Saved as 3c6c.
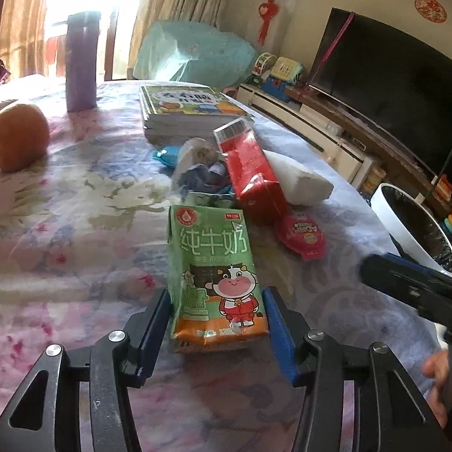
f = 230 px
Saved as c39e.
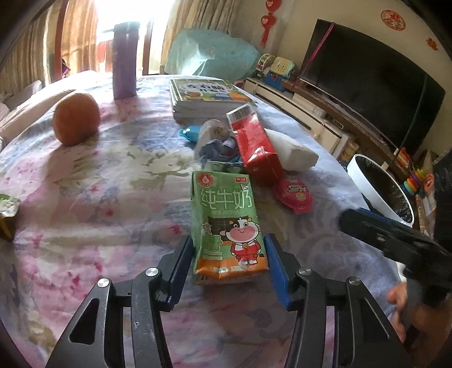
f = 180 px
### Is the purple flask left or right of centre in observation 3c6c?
Left.

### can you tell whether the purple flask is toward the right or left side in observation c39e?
Left.

